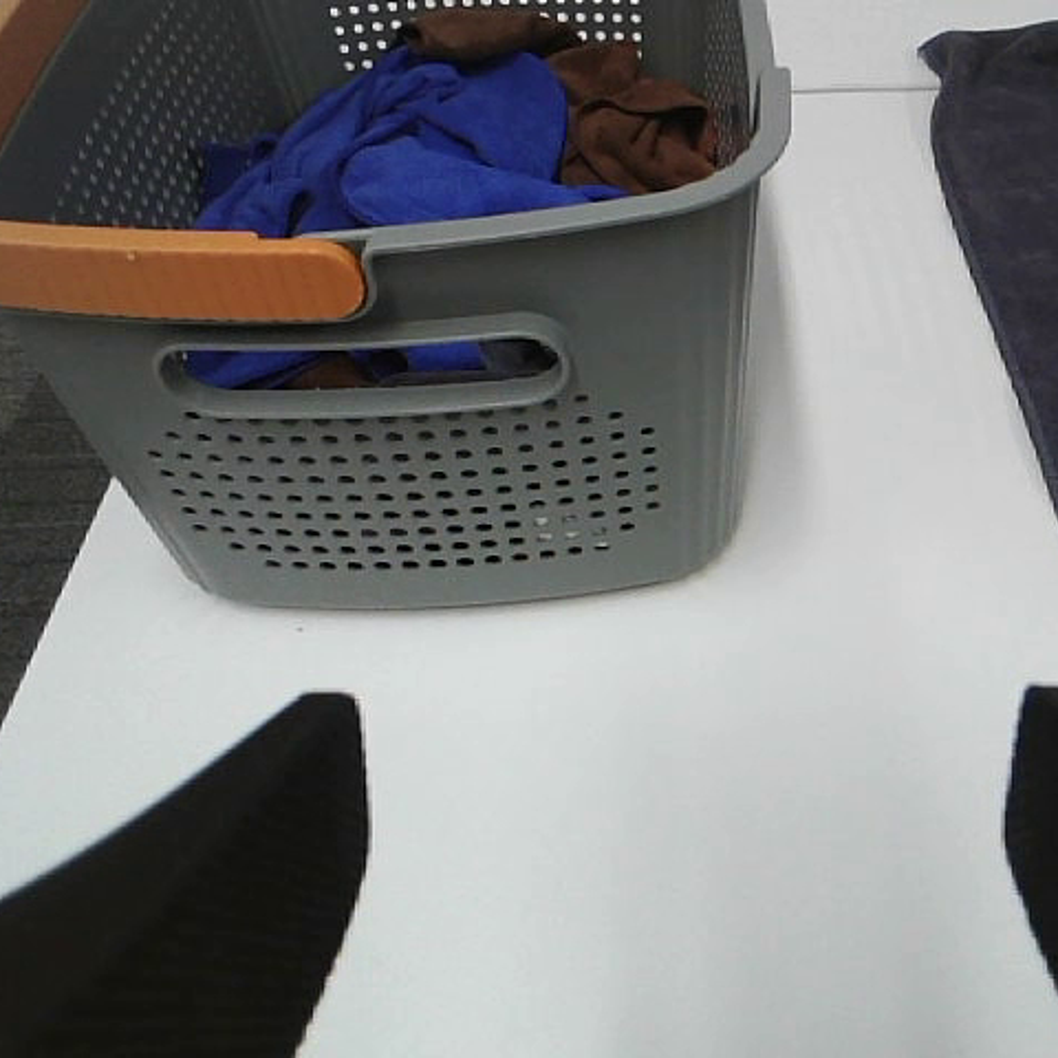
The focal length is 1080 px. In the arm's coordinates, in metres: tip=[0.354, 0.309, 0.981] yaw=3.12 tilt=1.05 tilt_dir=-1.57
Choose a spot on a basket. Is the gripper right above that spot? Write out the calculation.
Basket: at (459, 472)
Spot straight below the gripper: below the picture
Offset right in the picture ≈ -0.078 m
Offset up in the picture ≈ 0.183 m
Picture right, in the arm's axes = (cos(yaw), sin(yaw)) = (cos(3.12), sin(3.12)) = (-1.000, 0.022)
Picture up, in the arm's axes = (-sin(yaw), cos(yaw)) = (-0.022, -1.000)
Move = offset right × picture right + offset up × picture up = -0.078 × (-1.000, 0.022) + 0.183 × (-0.022, -1.000) = (0.074, -0.185) m
Goal = tip + move = (0.354, 0.309) + (0.074, -0.185) = (0.428, 0.124) m
Length of the move = √(0.074² + (-0.185)²) = 0.199 m
Lined up (within 0.02 m)? 0.199 ≥ 0.02, so no
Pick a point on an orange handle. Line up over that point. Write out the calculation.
Orange handle: at (173, 270)
Spot straight below the gripper: below the picture
Offset right in the picture ≈ -0.135 m
Offset up in the picture ≈ 0.174 m
Picture right, in the arm's axes = (cos(yaw), sin(yaw)) = (cos(3.12), sin(3.12)) = (-1.000, 0.022)
Picture up, in the arm's axes = (-sin(yaw), cos(yaw)) = (-0.022, -1.000)
Move = offset right × picture right + offset up × picture up = -0.135 × (-1.000, 0.022) + 0.174 × (-0.022, -1.000) = (0.131, -0.177) m
Goal = tip + move = (0.354, 0.309) + (0.131, -0.177) = (0.485, 0.132) m
Length of the move = √(0.131² + (-0.177)²) = 0.220 m
Lined up before moving (within 0.02 m)? 0.220 ≥ 0.02, so no
